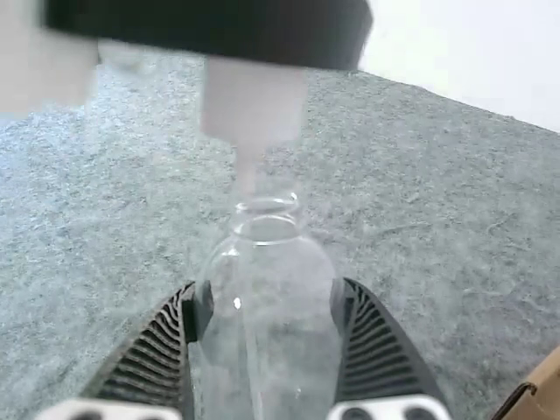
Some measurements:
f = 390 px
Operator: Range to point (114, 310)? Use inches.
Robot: Close to 9.4 inches.
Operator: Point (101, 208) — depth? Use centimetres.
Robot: Estimated at 30.0 centimetres.
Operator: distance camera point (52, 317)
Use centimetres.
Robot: Roughly 23.7 centimetres.
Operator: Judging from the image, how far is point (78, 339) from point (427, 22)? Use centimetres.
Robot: My estimate is 40.2 centimetres.
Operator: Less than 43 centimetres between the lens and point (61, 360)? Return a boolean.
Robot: True
